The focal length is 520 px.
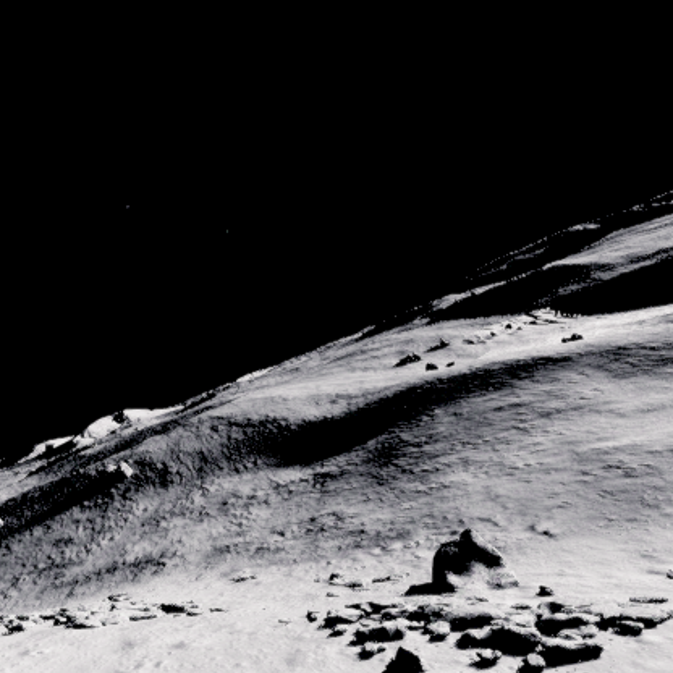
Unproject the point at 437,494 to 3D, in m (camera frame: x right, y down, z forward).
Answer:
(7.57, 12.43, 41.30)

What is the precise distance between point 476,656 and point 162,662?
8368 mm

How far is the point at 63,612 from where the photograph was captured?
2397 centimetres

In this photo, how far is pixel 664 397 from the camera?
49.7 metres

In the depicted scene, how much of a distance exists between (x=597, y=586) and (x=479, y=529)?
39.2 ft

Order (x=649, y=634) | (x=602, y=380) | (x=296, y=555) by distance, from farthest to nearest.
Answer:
(x=602, y=380) → (x=296, y=555) → (x=649, y=634)

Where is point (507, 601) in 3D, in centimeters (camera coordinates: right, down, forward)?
(587, 940, 1897)

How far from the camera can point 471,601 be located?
1664cm

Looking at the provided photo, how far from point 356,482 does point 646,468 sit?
2982cm

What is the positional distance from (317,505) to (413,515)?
57.8 feet

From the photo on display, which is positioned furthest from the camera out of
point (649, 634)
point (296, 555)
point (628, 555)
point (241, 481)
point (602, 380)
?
point (241, 481)

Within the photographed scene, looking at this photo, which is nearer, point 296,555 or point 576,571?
point 576,571

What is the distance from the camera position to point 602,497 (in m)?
30.2

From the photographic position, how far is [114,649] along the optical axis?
15.9m

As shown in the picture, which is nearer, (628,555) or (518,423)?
(628,555)

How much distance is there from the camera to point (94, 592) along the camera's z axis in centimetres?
4839

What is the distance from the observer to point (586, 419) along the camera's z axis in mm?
48273

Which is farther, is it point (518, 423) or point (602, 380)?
point (602, 380)

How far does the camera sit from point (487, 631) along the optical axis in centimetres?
1339

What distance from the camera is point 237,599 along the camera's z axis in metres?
27.3

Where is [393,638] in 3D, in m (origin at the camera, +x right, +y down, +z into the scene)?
(1.47, 8.26, 14.31)

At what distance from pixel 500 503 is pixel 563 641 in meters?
23.1

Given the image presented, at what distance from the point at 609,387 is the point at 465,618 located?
49.1 m
